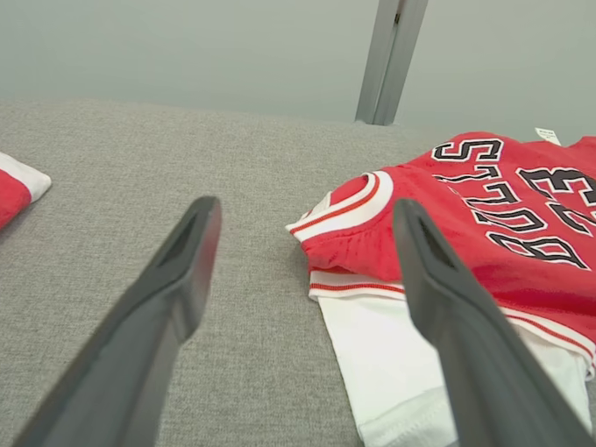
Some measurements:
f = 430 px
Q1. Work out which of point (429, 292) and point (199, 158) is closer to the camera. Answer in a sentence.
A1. Point (429, 292) is closer to the camera.

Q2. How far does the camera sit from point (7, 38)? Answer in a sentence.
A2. The depth is 0.675 metres.

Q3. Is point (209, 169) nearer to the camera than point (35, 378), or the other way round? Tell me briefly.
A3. Closer: point (35, 378)

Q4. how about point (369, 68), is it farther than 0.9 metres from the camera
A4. no

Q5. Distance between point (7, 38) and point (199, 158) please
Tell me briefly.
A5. Just about 0.570 metres.

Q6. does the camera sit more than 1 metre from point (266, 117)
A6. no

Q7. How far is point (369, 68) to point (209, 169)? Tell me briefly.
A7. ~0.490 metres

